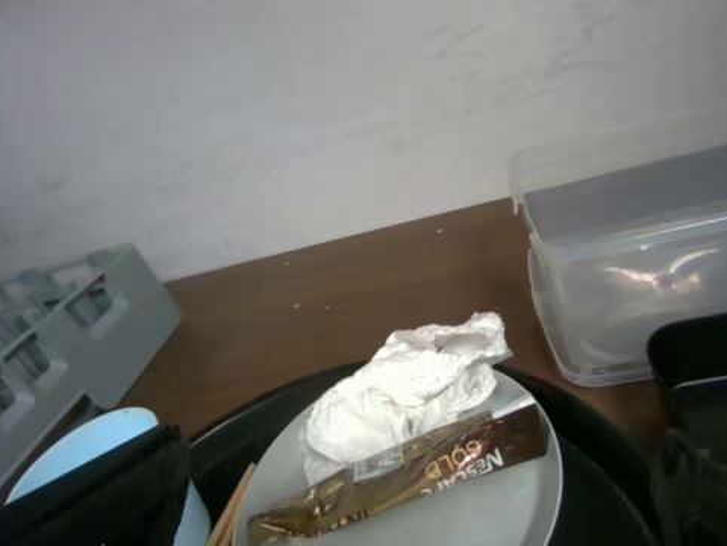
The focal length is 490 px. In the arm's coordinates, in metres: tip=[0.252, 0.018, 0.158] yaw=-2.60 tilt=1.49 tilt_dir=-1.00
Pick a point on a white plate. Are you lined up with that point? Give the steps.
White plate: pixel (499, 508)
Going straight down, the gripper lands: below the picture
Offset right in the picture ≈ -0.005 m
Offset up in the picture ≈ 0.099 m
Picture right, in the arm's axes = (cos(yaw), sin(yaw)) = (cos(-2.60), sin(-2.60)) = (-0.857, -0.516)
Picture up, in the arm's axes = (-sin(yaw), cos(yaw)) = (0.516, -0.857)
Move = offset right * picture right + offset up * picture up = -0.005 * (-0.857, -0.516) + 0.099 * (0.516, -0.857) = (0.055, -0.082) m
New position = tip + move = (0.252, 0.018) + (0.055, -0.082) = (0.307, -0.064) m
Distance to move = sqrt(0.055^2 + (-0.082)^2) = 0.099 m
Lined up (within 0.02 m)? 0.099 >= 0.02, so no
